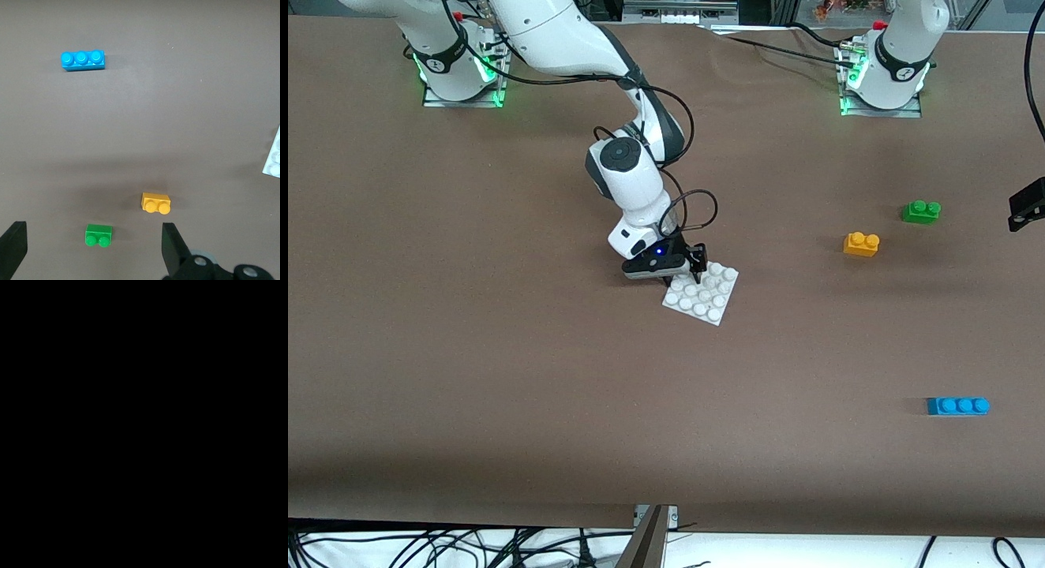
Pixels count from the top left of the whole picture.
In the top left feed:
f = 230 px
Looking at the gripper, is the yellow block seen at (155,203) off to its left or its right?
right
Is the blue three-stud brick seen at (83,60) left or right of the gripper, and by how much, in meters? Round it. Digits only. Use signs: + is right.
-0.05
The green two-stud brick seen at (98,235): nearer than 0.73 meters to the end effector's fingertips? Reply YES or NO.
YES
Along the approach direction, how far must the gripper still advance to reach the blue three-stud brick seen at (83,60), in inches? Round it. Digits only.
13
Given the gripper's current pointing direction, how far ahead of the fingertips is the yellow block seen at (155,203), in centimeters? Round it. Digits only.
36
